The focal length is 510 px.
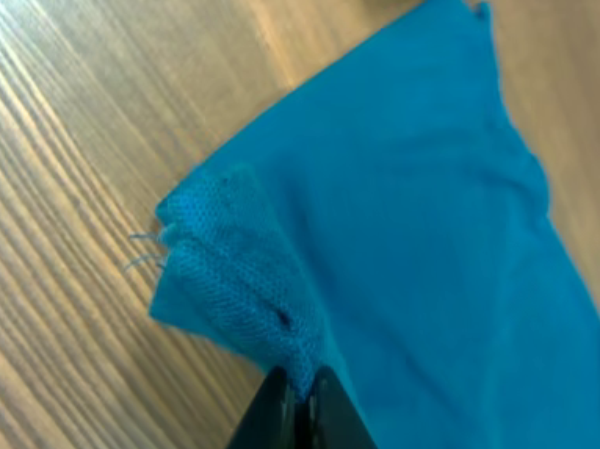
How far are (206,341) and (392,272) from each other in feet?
0.458

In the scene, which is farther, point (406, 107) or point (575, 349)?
point (575, 349)

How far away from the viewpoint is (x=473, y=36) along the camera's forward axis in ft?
1.262

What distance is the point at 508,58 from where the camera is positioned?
1.362 ft

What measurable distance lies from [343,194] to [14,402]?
0.216m

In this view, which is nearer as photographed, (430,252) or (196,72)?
(196,72)

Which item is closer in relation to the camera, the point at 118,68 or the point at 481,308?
the point at 118,68

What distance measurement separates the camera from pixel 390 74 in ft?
1.144

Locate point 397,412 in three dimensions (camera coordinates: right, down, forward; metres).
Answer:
(0.070, 0.136, 0.370)

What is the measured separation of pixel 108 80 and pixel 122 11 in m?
0.037

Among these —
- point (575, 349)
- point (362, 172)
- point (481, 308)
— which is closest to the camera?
point (362, 172)

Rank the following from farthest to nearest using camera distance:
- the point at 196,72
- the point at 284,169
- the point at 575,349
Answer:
the point at 575,349 → the point at 284,169 → the point at 196,72

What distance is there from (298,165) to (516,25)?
247 millimetres

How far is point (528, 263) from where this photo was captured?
1.450 ft

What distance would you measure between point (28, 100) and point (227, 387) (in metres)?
0.191

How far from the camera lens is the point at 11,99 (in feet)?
0.783

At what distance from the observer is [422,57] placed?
362mm

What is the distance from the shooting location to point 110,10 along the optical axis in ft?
0.845

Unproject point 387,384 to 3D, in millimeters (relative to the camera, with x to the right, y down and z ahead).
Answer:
(63, 113, 363)

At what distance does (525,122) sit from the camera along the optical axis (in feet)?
1.419

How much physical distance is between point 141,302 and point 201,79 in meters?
0.128

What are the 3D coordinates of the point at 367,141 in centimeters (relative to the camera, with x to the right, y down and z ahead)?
(4.6, -5.6, 34.2)

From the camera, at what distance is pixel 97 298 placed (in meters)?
0.266
